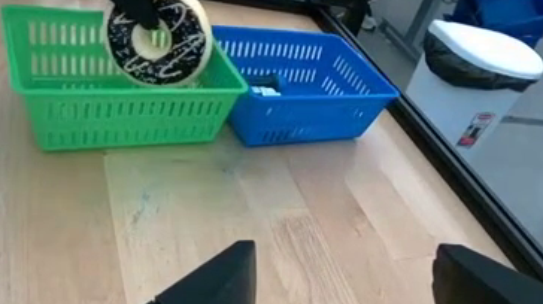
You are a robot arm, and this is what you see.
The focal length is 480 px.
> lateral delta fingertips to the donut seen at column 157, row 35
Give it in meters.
0.115 meters to the left.
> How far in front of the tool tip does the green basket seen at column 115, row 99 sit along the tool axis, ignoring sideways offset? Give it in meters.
Approximately 0.214 meters.
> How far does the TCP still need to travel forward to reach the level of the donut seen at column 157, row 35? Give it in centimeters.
Approximately 27.7 centimeters.
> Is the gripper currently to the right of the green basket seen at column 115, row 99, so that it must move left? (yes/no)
Yes.
